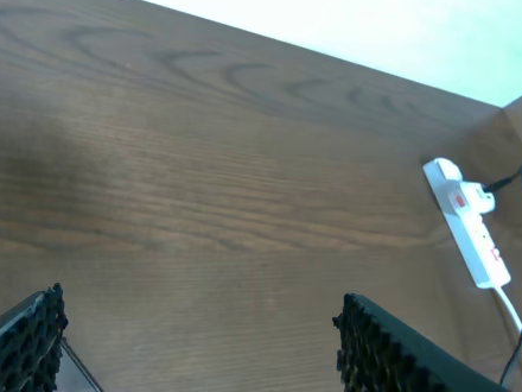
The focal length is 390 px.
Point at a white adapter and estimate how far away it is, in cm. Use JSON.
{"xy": [464, 201], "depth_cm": 55.9}
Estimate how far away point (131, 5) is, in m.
0.507
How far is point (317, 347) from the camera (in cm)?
38.8
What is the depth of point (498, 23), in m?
0.680
